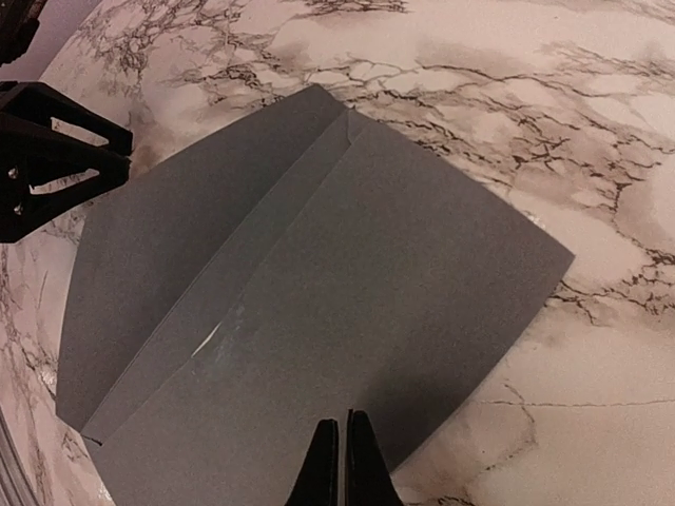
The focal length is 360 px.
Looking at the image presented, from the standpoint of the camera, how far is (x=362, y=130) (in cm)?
14.5

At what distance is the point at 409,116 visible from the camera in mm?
141

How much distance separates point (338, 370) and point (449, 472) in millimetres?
51

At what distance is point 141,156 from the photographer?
0.198 metres

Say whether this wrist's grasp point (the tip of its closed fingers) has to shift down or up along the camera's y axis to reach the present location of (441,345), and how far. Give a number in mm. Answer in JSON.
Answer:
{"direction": "up", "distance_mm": 22}

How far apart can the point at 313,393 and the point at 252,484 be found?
4.4 centimetres

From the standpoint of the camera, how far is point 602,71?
0.381 feet

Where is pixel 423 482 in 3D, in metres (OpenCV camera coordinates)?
(0.030, 0.075, 0.098)

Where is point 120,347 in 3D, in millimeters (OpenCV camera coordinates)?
(-97, 46, 147)

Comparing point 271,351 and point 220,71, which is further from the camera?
point 220,71

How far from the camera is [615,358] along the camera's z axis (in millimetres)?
88

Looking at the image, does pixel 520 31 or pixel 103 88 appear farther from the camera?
pixel 103 88

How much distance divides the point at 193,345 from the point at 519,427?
125mm

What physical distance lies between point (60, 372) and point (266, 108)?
17.0 cm

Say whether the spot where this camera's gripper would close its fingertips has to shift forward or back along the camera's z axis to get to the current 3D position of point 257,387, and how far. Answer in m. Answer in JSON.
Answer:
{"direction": "forward", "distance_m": 0.031}

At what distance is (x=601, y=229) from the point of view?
0.334ft

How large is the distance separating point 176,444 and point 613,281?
0.580 feet

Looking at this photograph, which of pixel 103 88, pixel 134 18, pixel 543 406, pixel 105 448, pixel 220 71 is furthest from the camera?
pixel 134 18

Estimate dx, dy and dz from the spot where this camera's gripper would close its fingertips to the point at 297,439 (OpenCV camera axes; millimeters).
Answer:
(-12, 13, 20)

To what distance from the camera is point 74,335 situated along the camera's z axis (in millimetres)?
143

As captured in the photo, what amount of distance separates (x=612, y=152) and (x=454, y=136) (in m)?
0.065

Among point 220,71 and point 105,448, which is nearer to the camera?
point 105,448

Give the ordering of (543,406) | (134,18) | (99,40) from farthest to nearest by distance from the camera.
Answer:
(99,40), (134,18), (543,406)

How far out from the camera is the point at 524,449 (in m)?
0.091

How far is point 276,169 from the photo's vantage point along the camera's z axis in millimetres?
151

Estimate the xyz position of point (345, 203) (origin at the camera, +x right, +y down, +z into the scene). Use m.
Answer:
(0.006, -0.017, 0.136)

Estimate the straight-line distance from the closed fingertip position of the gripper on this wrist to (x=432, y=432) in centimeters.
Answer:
3.3
